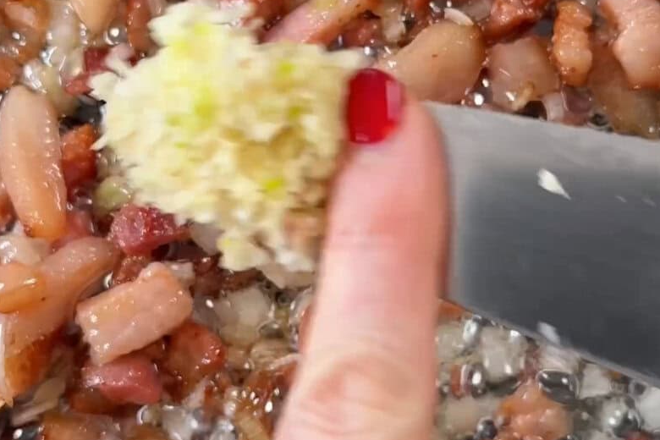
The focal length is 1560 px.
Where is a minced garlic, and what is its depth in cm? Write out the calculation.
Position in the image: (233, 134)
Edges: (152, 22), (320, 235)
Apparent size = √((320 - 152)² + (235 - 22)²) = 271 px
True size ≈ 3.4 cm
Distance = focal length × true size / apparent size = 1560 × 3.4 / 271 = 19.6 cm
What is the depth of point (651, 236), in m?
0.21
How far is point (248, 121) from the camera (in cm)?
19.3
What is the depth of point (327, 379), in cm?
18.1
